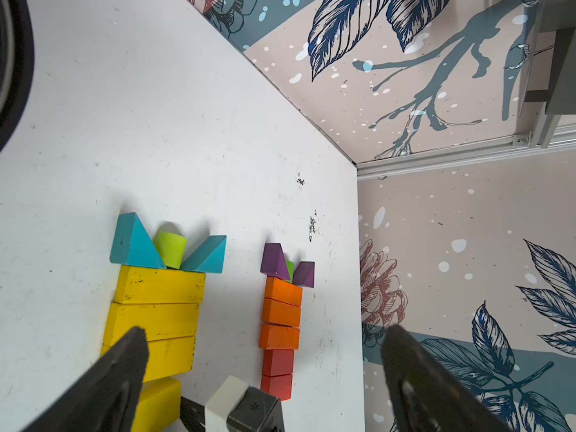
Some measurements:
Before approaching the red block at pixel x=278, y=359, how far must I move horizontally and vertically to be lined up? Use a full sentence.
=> To point right at the red block at pixel x=278, y=359, I need to shift 2.1 centimeters right and 30.7 centimeters down.
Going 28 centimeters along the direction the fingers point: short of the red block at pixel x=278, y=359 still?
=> no
